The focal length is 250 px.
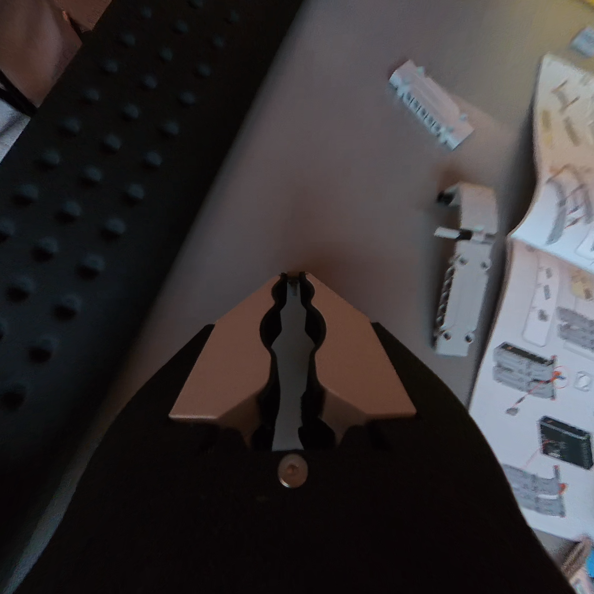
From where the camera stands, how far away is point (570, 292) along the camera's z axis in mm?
179

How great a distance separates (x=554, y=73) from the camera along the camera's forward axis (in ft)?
0.706

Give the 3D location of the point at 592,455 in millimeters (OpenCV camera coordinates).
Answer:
(203, 109, 171)

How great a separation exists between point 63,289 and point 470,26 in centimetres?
35.7

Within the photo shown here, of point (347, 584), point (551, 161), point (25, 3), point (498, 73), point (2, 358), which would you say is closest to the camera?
point (347, 584)

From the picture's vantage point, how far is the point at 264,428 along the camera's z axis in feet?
0.477

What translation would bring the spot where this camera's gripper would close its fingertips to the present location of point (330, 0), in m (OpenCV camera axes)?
(0.028, -0.217, 0.040)

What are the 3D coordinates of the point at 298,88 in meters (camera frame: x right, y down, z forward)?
(0.001, -0.151, 0.180)

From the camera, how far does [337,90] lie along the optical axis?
0.606ft

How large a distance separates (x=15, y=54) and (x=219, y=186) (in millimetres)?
121

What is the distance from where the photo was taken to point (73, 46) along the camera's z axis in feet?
0.493

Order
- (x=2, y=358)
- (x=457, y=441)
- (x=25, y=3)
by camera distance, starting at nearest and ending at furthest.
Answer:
(x=457, y=441), (x=2, y=358), (x=25, y=3)

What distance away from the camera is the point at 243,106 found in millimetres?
162

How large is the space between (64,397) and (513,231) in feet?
0.969

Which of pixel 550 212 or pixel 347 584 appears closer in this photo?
pixel 347 584

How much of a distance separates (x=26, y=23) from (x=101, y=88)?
5.7 centimetres

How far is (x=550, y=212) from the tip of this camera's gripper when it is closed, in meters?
0.189

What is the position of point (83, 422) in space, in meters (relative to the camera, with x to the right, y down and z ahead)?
(-0.111, 0.065, 0.129)

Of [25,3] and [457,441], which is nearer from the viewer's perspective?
[457,441]

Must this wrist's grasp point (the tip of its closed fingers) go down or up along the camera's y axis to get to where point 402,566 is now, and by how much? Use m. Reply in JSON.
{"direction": "down", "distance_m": 0.055}

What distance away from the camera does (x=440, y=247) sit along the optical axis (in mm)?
180

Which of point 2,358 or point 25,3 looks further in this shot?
point 25,3

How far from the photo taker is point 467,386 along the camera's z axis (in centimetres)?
16.9

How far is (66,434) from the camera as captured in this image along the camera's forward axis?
0.123 m

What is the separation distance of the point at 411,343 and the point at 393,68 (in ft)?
0.692

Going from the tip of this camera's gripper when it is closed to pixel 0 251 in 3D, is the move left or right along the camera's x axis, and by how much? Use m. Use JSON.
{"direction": "left", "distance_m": 0.143}

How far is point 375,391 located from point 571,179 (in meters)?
0.241
